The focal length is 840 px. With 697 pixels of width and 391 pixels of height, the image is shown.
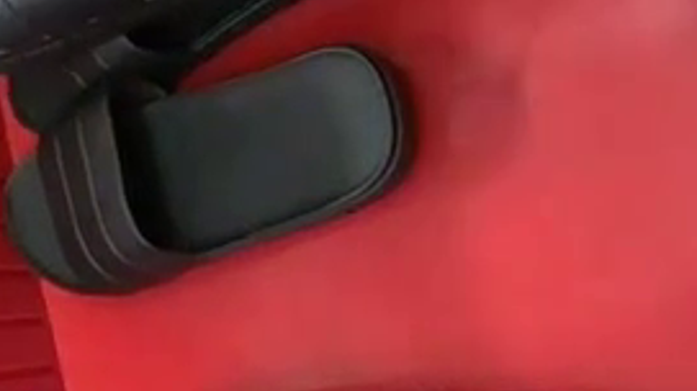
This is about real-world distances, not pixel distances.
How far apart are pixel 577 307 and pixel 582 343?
1.5 centimetres

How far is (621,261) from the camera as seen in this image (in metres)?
0.38

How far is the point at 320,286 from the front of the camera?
0.43m

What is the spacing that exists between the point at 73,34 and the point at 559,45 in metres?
0.21

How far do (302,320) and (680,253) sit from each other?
171 mm

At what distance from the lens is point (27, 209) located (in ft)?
1.51

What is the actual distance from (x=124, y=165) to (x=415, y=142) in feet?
0.52

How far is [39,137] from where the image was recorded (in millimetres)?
448

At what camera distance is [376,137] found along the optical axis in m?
0.41

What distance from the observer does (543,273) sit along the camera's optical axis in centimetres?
38.7

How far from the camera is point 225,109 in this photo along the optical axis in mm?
437

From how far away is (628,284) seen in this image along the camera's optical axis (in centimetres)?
37.4

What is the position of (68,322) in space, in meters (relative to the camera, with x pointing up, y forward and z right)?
(-0.077, 0.486, -0.171)

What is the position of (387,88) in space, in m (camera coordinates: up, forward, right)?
(0.048, 0.404, 0.015)

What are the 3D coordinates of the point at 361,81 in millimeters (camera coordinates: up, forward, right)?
(53, 410, 3)

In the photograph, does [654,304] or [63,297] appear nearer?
[654,304]

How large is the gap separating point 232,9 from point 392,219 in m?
0.13

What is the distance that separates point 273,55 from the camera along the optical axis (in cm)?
44.5

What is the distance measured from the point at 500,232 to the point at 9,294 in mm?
279
